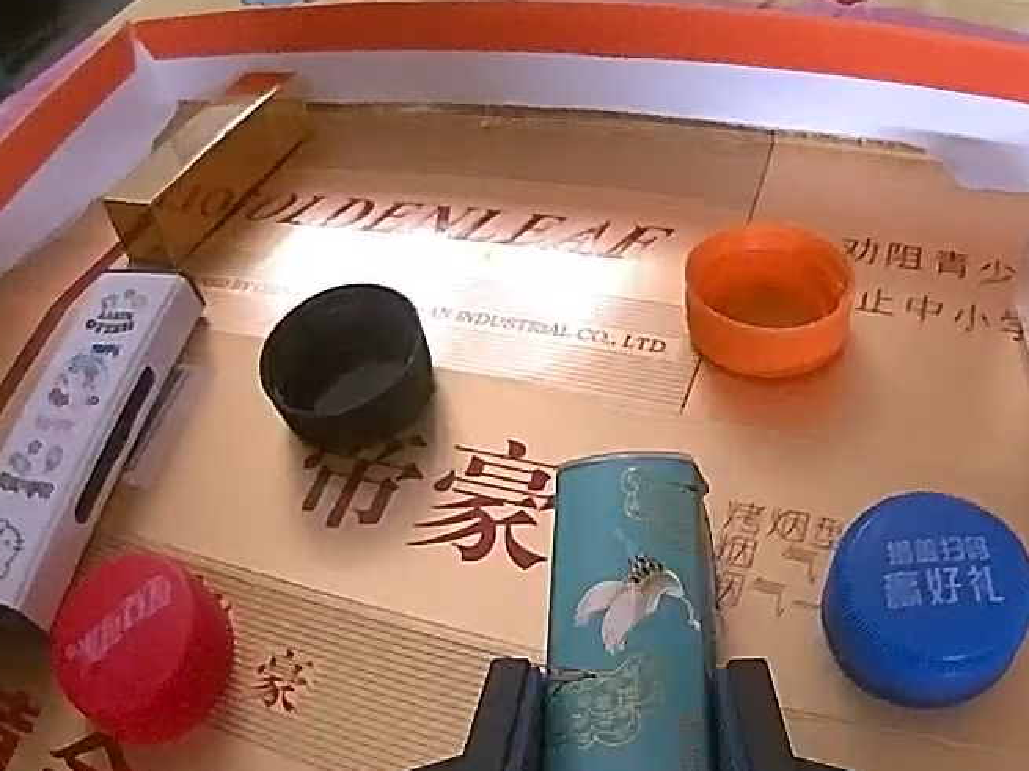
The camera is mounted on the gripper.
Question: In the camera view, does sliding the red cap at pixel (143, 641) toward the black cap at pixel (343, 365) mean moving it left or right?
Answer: Right.

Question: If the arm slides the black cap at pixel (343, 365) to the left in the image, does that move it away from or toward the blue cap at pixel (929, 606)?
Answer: Away from.

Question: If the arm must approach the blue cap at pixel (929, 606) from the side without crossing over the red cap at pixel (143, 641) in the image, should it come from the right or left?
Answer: Right.

